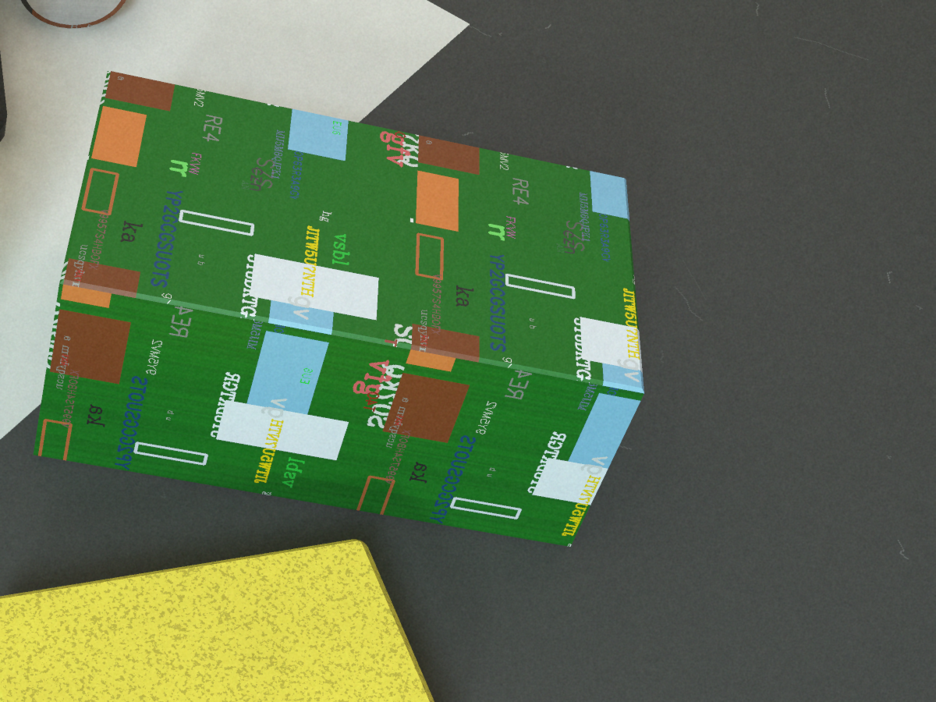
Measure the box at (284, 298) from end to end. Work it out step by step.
Actual span ≈ 13.3 cm
Opposite edges: (64, 261), (640, 360)
Span in the image = √((640 − 64)² + (360 − 261)²) = 584 px
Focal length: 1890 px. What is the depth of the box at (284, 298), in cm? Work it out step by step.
Depth = focal length × actual span / span in the image = 1890 × 13.3 / 584 = 43.0 cm
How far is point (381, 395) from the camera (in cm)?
43.5
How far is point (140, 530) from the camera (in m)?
0.444
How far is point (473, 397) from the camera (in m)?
0.435
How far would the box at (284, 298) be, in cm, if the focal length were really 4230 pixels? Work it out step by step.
Depth = focal length × actual span / span in the image = 4230 × 13.3 / 584 = 96.3 cm
